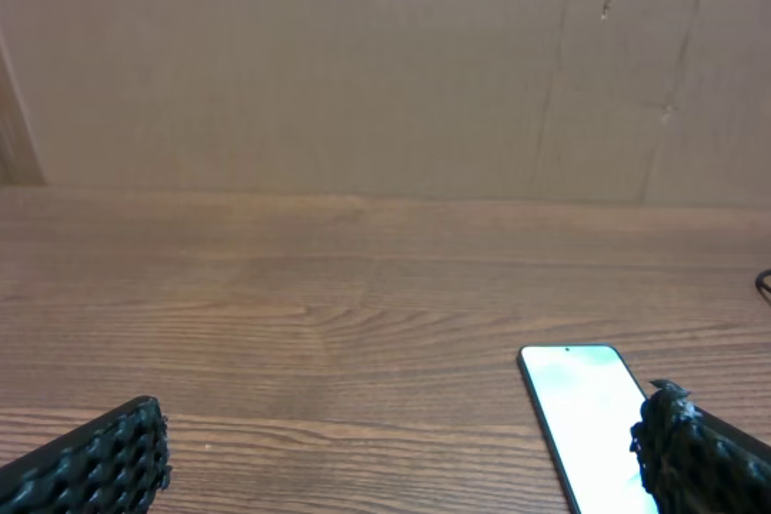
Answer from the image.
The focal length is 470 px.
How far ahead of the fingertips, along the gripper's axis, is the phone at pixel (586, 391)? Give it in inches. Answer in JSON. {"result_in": 6.8}
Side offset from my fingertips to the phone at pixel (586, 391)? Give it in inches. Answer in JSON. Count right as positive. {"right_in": 5.3}
